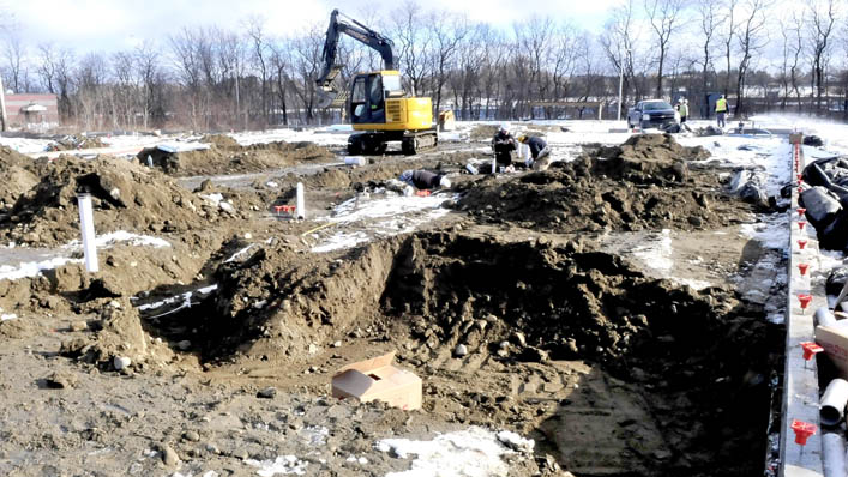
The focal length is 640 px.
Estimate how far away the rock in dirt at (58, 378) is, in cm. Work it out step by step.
Edges: (43, 379), (77, 379)
Physical span ≈ 25.5 cm
Apparent span = 77 - 43 = 34 px
Distance from the camera = focal length × physical span / apparent span = 640 × 25.5 / 34 = 480.0 cm
